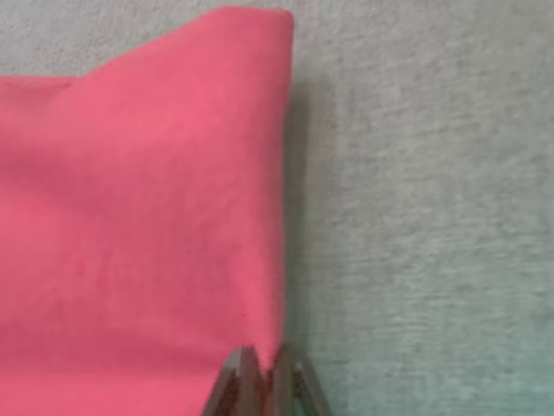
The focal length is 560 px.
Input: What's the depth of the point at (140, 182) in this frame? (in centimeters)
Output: I'd say 10.7 cm.
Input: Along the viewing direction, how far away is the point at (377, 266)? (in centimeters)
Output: Roughly 10.9 cm.
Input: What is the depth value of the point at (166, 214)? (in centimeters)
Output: Approximately 10.4 cm.
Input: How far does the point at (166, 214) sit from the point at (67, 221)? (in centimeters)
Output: ~2.3 cm
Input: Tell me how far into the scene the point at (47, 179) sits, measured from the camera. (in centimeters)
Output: 11.8 cm or so.
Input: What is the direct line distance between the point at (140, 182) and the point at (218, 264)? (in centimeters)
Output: approx 2.3 cm
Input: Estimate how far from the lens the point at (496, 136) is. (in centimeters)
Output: Roughly 11.5 cm from the viewpoint.
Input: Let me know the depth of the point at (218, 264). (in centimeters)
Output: That's 9.8 cm.
